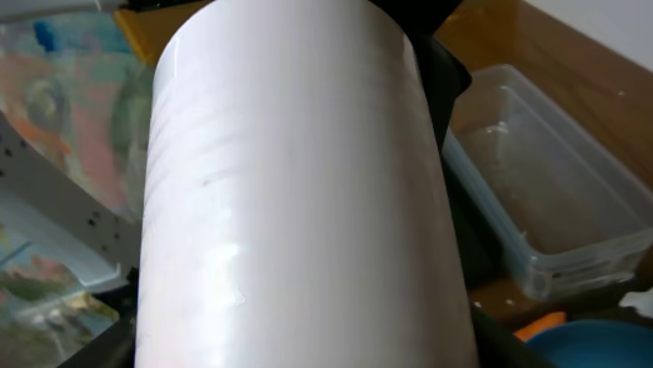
What's the z-distance of the surface at (121, 124) from the camera? 951 mm
From where the camera stands, is the surface at (542, 283) or the surface at (215, 358) closer? the surface at (215, 358)
What is the distance between the surface at (607, 5) and the surface at (542, 283), measured point to point? 539 mm
Does the surface at (305, 255) or the surface at (534, 321) sit farther from the camera? the surface at (534, 321)
